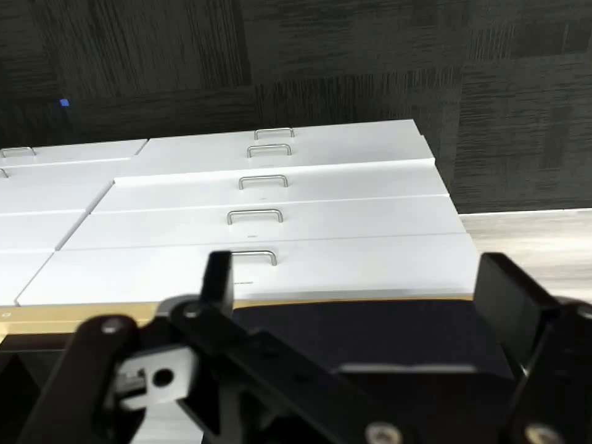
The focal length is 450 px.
Estimate, in the real 3D scene, the distance from the point at (528, 225) to the point at (566, 423). In millimeters, please. Format: JSON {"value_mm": 1756}
Can you tell how far the point at (123, 18) is from the camera, in millimeters? Format: JSON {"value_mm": 1466}
Which object lies further away from the lens, the point at (438, 356) or the point at (26, 419)? Format: JSON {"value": "point at (26, 419)"}
Camera-to-point at (334, 172) range, in millimeters? Format: JSON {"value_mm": 1158}
depth from camera for the point at (566, 423)
In millimeters, please. Format: JSON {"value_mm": 74}
Please tell me the depth of the point at (24, 18) as seen from the camera. In millimeters, please. Format: JSON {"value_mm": 1476}
Find the distance between the point at (528, 225) and the camera. In millimeters, please. Format: JSON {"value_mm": 1648}
Give an estimate of the distance between the point at (334, 172) and the point at (123, 18). In millimeters, please. Format: JSON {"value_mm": 916}
